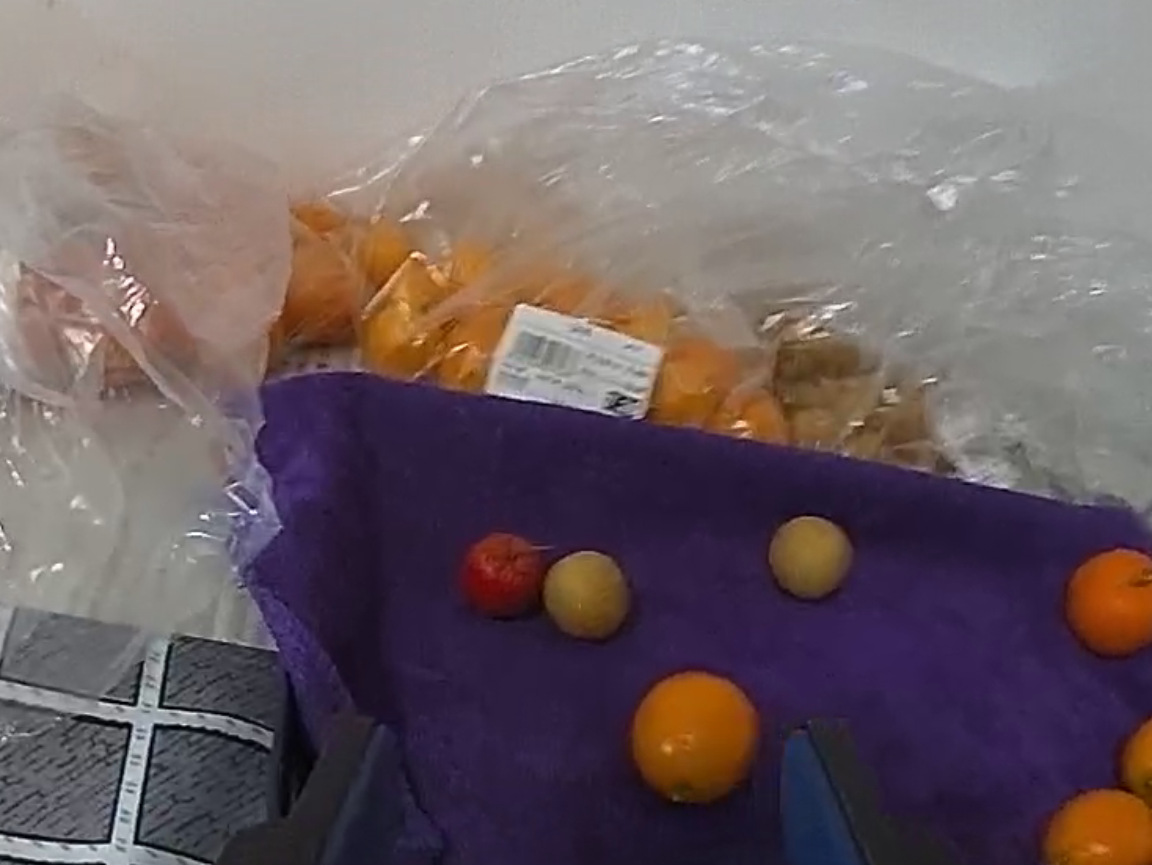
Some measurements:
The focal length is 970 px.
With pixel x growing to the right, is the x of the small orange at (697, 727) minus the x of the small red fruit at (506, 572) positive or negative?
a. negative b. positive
b
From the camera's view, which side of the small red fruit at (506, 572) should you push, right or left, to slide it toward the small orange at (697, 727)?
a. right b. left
b
